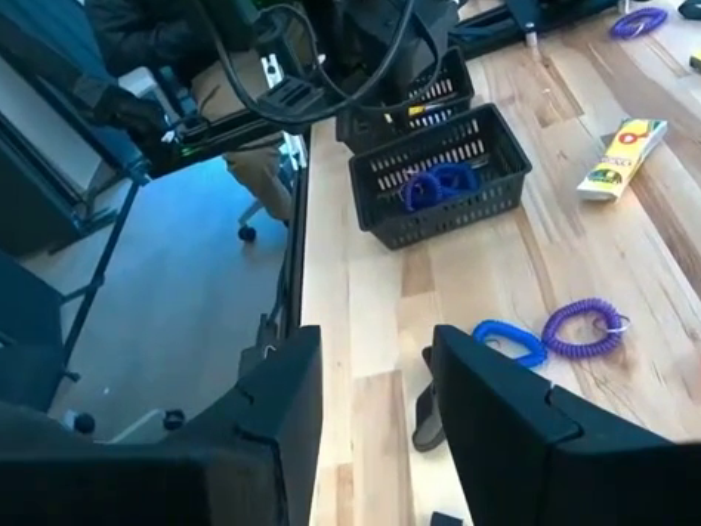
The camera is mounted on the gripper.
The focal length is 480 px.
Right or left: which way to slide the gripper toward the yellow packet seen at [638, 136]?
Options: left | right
right
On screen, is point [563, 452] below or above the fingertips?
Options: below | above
below
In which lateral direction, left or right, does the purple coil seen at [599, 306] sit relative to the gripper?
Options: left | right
right
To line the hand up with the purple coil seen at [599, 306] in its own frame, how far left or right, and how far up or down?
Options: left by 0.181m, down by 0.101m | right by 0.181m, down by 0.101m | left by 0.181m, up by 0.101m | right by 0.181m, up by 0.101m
right by 0.181m, down by 0.101m
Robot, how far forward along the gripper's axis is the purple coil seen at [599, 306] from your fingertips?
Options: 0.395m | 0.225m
0.225m
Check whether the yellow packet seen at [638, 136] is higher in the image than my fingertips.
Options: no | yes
yes
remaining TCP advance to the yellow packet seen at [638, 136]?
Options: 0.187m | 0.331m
0.331m
